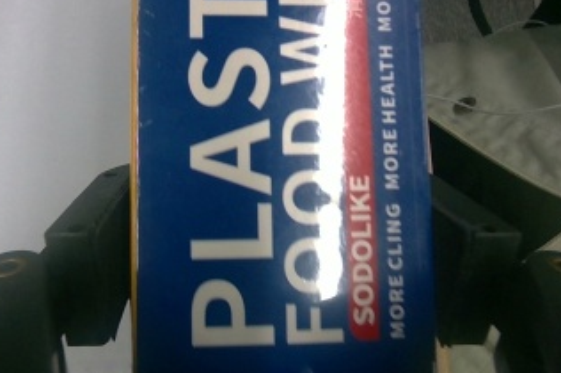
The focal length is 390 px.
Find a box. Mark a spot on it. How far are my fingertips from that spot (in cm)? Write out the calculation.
Where the fingertips would meet: pixel (253, 184), depth ≈ 10.8 cm
Box: pixel (284, 311), depth ≈ 7.3 cm
Ahead = object depth − fingertip depth = 7.3 − 10.8 = -3.5 cm
Right of the fingertips ≈ 0.4 cm
Down from the fingertips ≈ 2.6 cm
Total distance = √(ahead² + right² + down²) = √((-3.5)² + 0.4² + 2.6²) = 4.4 cm
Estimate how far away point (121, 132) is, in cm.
26.5
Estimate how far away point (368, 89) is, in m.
0.078
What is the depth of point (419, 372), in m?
0.073
